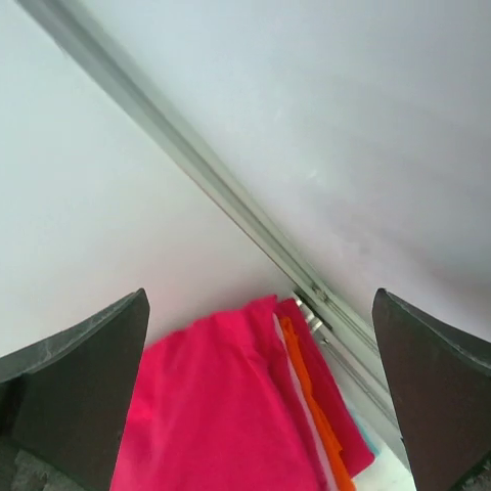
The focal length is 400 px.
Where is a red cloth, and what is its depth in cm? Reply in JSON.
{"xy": [356, 455], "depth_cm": 37.0}
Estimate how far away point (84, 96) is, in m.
0.30
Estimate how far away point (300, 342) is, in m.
0.45
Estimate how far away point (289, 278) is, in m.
0.54
